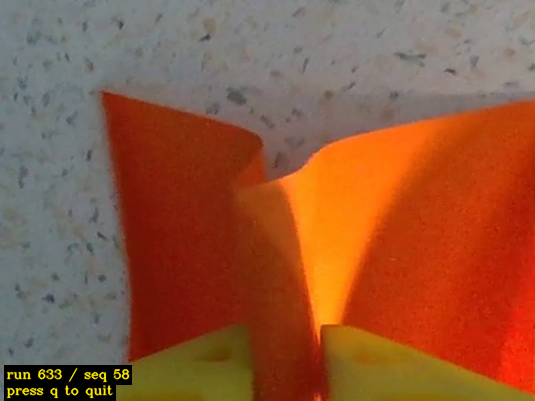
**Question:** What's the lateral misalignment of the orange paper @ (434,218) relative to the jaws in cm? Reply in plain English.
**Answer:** 3.0 cm right.

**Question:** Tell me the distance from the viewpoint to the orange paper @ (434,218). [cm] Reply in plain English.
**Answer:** Estimated at 12.4 cm.

